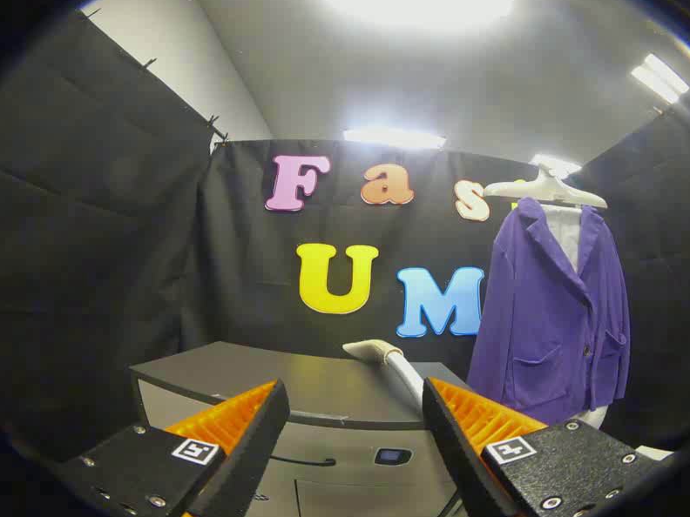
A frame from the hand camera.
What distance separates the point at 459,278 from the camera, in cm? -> The depth is 106.8 cm.
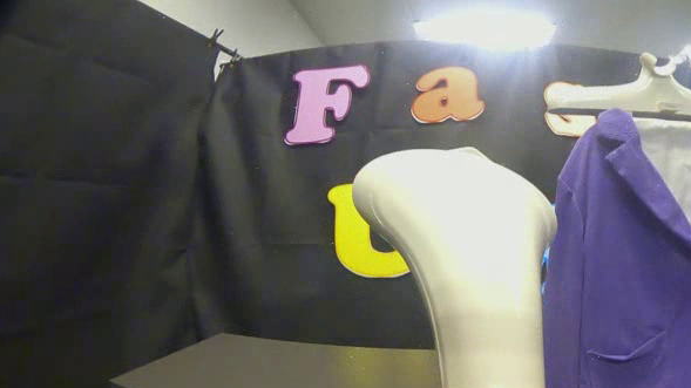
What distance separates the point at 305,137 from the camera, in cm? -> The depth is 118.9 cm.
